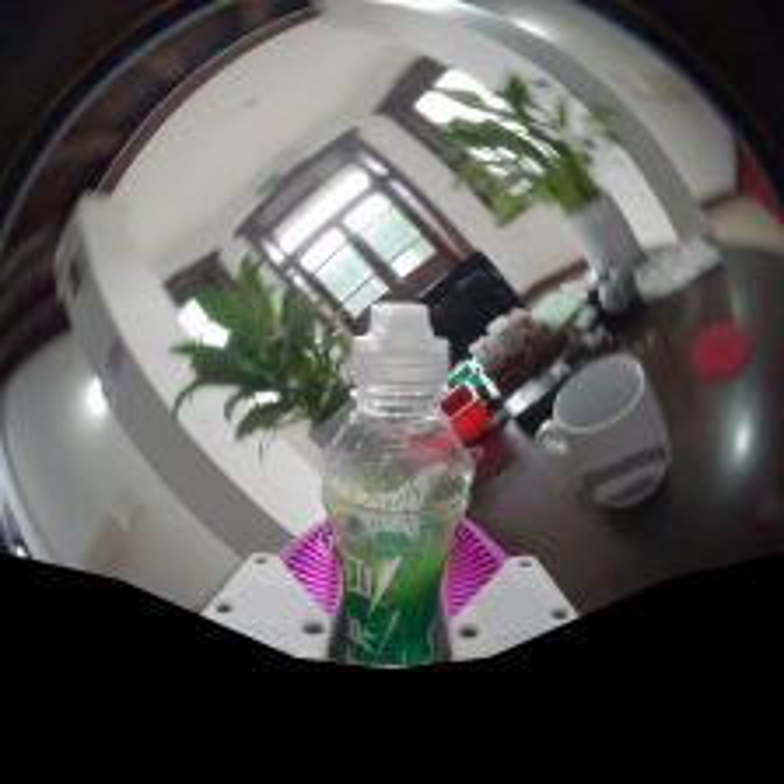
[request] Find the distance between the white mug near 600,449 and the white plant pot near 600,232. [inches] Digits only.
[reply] 21.1
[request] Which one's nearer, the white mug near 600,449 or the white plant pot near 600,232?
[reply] white mug
